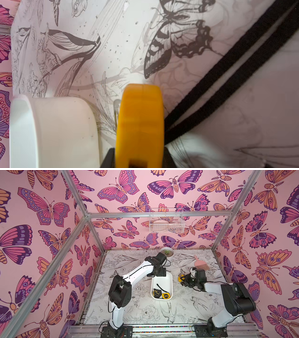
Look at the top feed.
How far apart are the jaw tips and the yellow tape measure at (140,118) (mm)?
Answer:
30 mm.
